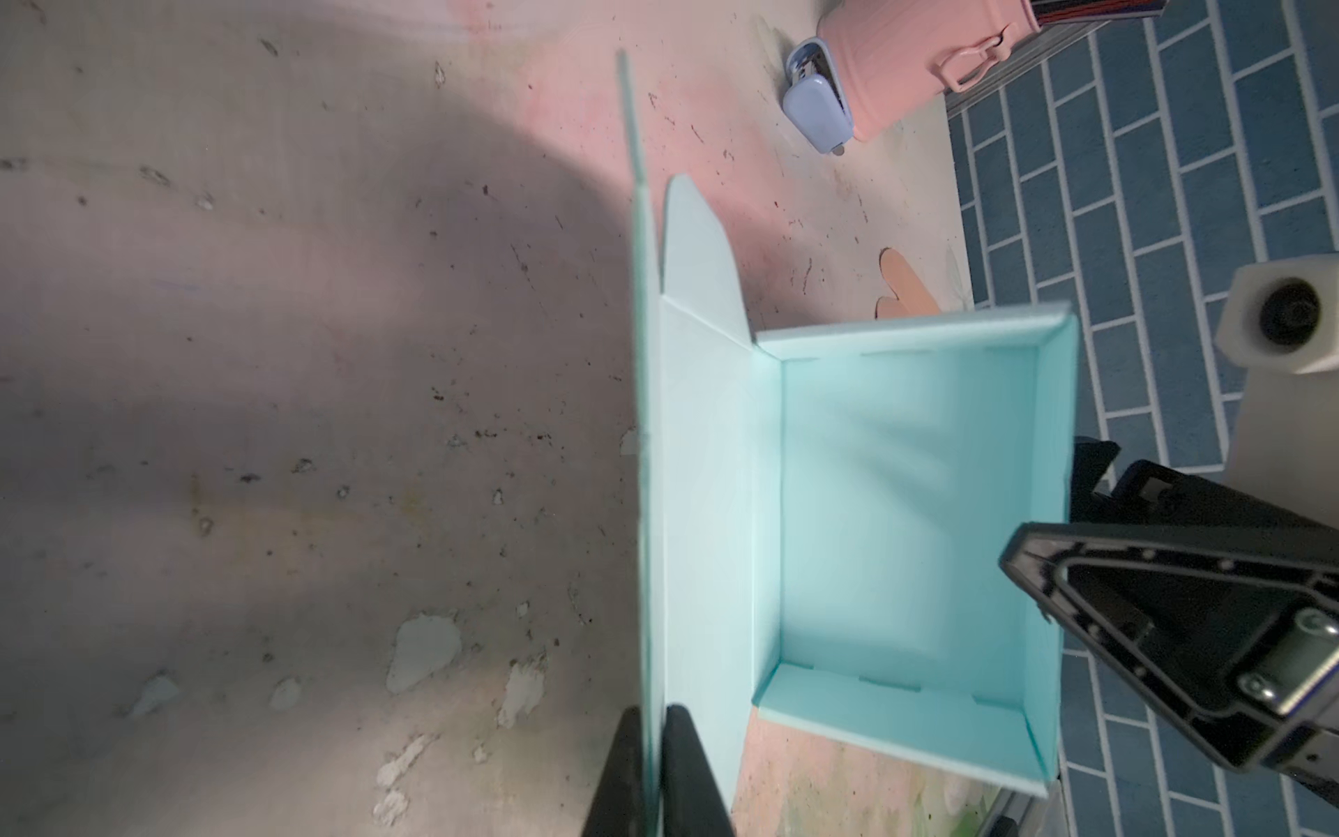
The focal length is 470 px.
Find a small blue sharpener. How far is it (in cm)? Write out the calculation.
Pixel: (816, 109)
Edges: (783, 109), (842, 91)
Size in pixels = √((842 − 783)² + (109 − 91)²) = 62 px
Actual size ≈ 3.8 cm
Distance from the camera = focal length × actual size ÷ size in pixels = 470 × 3.8 ÷ 62 = 28.8 cm
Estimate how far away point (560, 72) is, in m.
0.196
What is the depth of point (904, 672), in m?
0.209
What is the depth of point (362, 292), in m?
0.138
